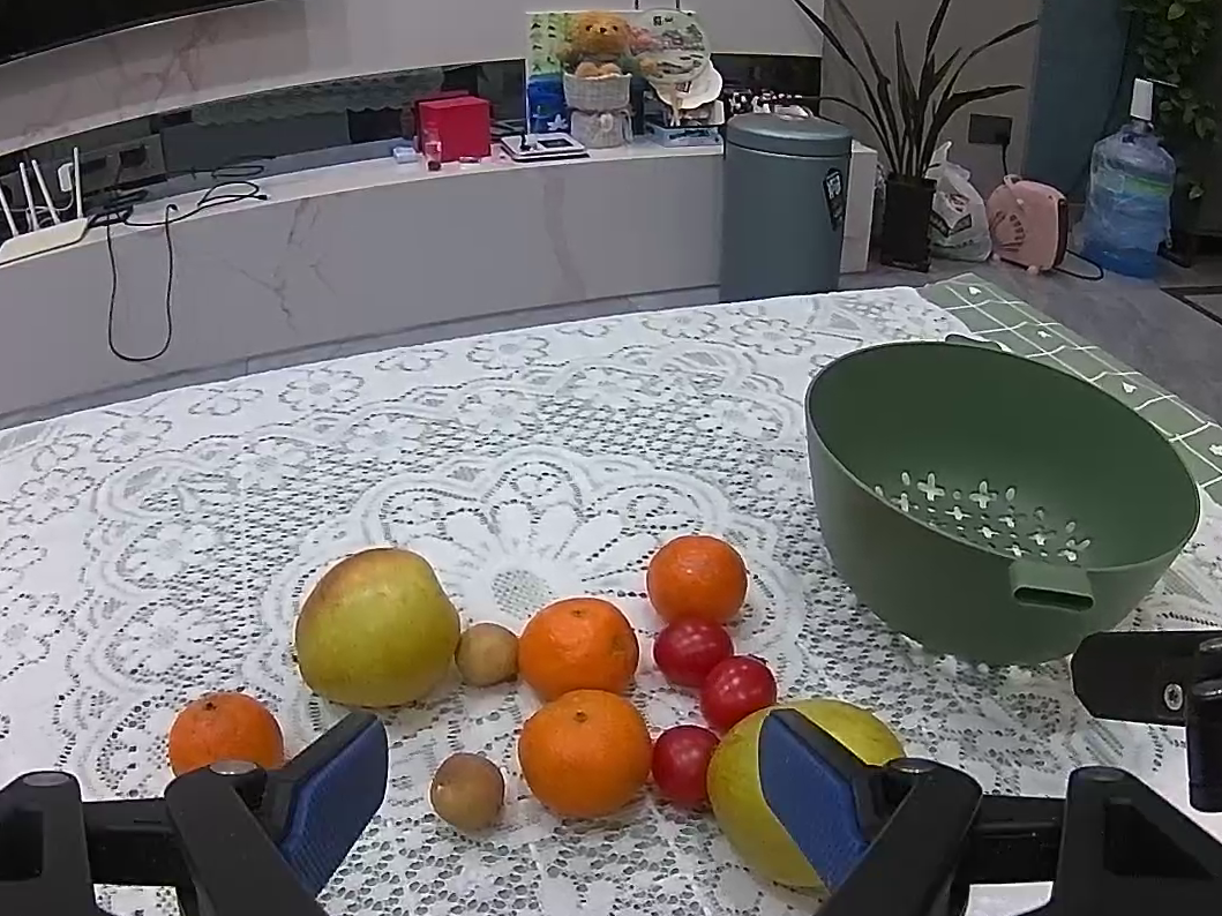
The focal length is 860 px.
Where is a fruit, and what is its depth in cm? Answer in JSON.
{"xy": [379, 629], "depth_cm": 31.6}
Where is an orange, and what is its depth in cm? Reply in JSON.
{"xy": [583, 749], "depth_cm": 28.5}
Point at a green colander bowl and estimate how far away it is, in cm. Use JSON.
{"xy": [1001, 509], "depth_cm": 44.3}
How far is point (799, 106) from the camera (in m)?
1.90
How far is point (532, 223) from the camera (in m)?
1.63
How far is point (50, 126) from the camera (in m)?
1.42
